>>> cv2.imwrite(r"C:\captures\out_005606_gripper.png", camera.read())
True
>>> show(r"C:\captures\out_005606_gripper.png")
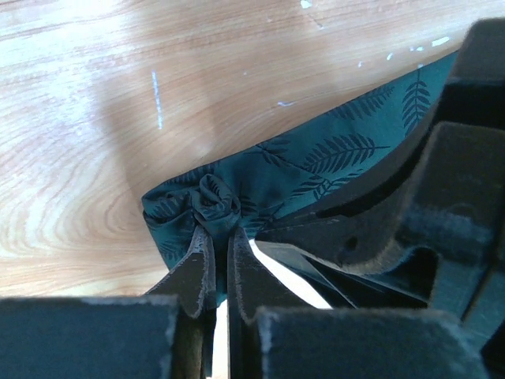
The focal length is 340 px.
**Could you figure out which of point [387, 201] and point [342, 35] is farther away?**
Point [342, 35]

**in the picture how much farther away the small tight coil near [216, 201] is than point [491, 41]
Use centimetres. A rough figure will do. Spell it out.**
Seven centimetres

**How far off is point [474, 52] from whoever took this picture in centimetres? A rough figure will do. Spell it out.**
Seven centimetres

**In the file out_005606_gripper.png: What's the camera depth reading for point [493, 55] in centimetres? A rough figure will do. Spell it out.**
Six centimetres

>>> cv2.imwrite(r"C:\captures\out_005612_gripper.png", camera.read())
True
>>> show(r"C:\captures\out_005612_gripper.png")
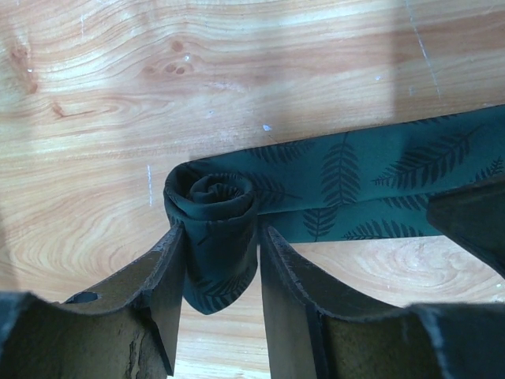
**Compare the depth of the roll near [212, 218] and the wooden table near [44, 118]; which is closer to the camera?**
The roll

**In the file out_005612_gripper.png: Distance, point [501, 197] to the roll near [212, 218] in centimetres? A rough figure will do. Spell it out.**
Nine centimetres

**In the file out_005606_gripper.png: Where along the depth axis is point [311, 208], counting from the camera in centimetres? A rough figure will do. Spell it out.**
Thirteen centimetres

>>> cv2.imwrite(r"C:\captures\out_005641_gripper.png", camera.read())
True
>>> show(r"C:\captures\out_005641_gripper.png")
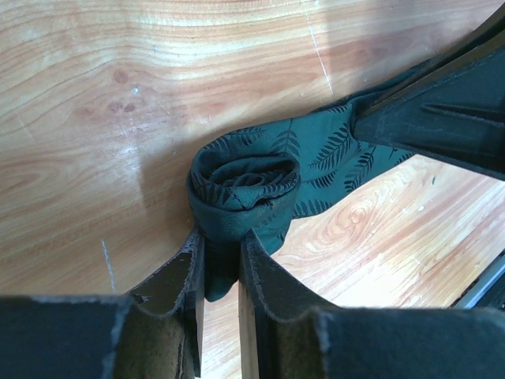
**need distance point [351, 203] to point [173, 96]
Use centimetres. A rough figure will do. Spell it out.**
Fourteen centimetres

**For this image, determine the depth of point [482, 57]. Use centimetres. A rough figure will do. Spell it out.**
Fifteen centimetres

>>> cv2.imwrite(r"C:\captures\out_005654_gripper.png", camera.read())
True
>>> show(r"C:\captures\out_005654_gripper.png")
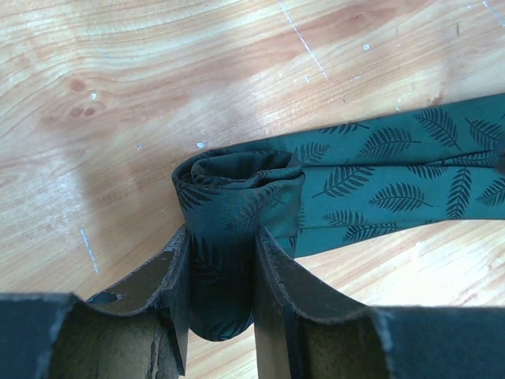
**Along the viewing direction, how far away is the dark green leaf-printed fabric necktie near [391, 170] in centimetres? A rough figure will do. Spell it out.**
Twenty centimetres

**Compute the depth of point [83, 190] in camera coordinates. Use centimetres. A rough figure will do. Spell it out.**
Fifteen centimetres

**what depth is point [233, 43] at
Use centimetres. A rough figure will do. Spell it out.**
Sixteen centimetres

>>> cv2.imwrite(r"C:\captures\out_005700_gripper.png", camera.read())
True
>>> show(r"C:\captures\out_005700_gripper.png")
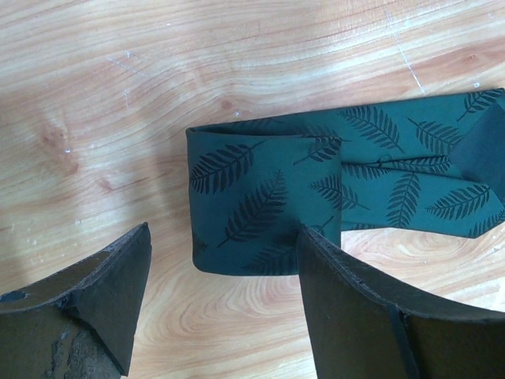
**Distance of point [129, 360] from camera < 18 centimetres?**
Yes

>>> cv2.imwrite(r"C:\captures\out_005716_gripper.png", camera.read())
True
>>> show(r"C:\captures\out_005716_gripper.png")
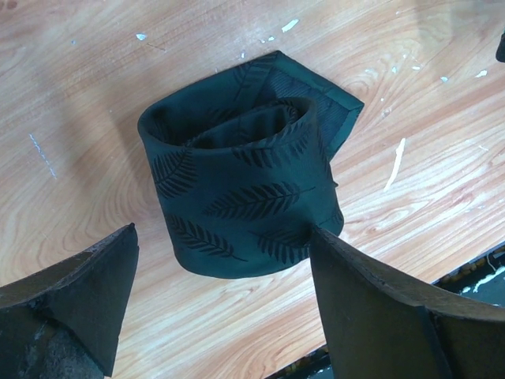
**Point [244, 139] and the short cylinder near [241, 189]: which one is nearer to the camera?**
The short cylinder near [241, 189]

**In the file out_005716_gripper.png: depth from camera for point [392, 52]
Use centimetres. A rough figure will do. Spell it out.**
Nineteen centimetres

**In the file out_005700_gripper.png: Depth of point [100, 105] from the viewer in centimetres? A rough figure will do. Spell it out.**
Seventeen centimetres

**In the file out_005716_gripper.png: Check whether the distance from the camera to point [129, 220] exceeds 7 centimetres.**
Yes

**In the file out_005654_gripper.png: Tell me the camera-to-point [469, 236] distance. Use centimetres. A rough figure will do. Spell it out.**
Twenty-four centimetres

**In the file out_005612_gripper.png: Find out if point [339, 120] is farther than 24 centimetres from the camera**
No

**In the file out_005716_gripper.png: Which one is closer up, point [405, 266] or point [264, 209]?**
Point [264, 209]

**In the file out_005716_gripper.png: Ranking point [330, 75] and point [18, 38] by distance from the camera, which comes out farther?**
Point [330, 75]

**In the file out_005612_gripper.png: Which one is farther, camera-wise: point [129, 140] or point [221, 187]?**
Point [129, 140]

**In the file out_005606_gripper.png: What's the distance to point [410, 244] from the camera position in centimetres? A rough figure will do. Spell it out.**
Five centimetres

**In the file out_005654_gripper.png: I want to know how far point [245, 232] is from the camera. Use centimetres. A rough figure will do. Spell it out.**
Twelve centimetres

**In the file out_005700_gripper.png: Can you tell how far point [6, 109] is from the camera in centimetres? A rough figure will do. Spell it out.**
Sixteen centimetres

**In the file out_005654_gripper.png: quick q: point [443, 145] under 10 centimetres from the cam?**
No

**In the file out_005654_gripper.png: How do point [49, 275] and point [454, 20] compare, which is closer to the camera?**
Point [49, 275]

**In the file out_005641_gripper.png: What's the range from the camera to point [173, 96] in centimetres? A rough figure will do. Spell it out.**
Fourteen centimetres

